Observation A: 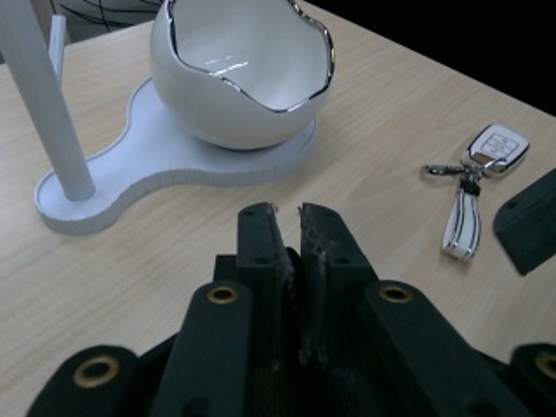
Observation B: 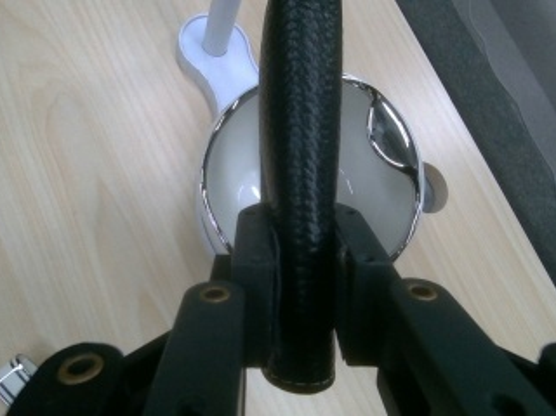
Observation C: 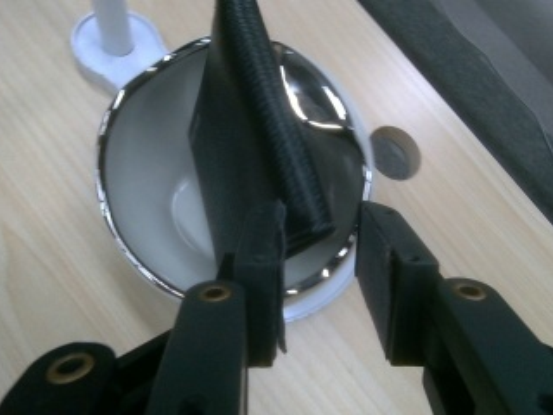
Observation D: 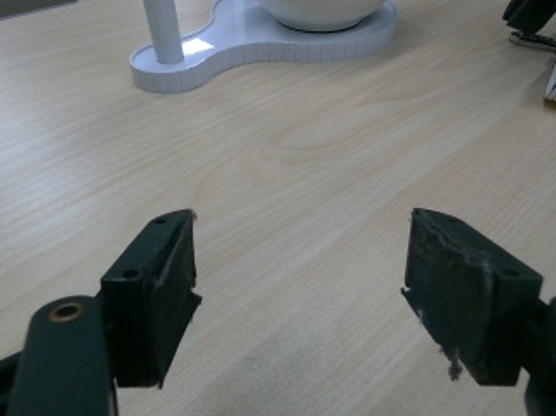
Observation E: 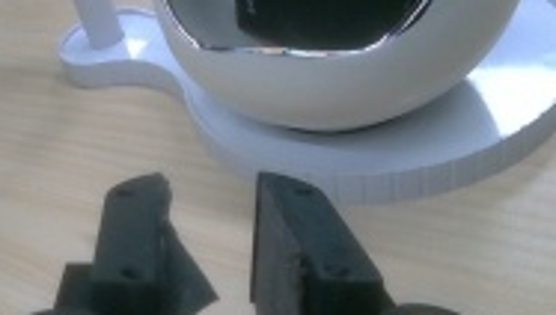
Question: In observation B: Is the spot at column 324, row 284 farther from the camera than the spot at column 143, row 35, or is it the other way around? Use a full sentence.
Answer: Given the spot at column 324, row 284 and the spot at column 143, row 35, the farther one from the lens is the spot at column 143, row 35.

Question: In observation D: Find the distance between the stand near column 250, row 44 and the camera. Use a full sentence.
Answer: The photo places the stand near column 250, row 44 at a depth of 28.8 centimeters.

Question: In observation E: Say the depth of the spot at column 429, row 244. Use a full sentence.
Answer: The camera sees the spot at column 429, row 244 at a depth of 23.9 centimeters.

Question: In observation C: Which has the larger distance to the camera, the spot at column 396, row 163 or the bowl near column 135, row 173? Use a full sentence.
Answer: Of the two, the spot at column 396, row 163 and the bowl near column 135, row 173, the farther is the spot at column 396, row 163.

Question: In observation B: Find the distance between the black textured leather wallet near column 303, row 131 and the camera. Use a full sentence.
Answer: Measured from the camera, the black textured leather wallet near column 303, row 131 is 9.2 centimeters away.

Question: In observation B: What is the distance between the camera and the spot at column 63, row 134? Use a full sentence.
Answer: The depth of the spot at column 63, row 134 is 26.1 centimeters.

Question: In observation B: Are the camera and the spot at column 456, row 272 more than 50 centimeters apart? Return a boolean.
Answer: False

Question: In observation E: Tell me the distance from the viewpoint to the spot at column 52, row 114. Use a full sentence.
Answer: The depth of the spot at column 52, row 114 is 33.5 centimeters.

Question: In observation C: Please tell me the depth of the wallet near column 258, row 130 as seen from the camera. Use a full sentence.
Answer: The range from the camera to the wallet near column 258, row 130 is 13.1 centimeters.

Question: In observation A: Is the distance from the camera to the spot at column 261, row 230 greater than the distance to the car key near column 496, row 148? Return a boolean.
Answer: False

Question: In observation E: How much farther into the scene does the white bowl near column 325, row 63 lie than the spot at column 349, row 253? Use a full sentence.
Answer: From the camera, the white bowl near column 325, row 63 is more distant than the spot at column 349, row 253 by 13.0 centimeters.

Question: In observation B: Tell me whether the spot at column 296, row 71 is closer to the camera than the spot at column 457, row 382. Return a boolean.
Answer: False

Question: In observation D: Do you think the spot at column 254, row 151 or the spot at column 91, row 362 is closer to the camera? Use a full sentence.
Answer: Depth-wise, of the spot at column 254, row 151 and the spot at column 91, row 362, the nearer is the spot at column 91, row 362.

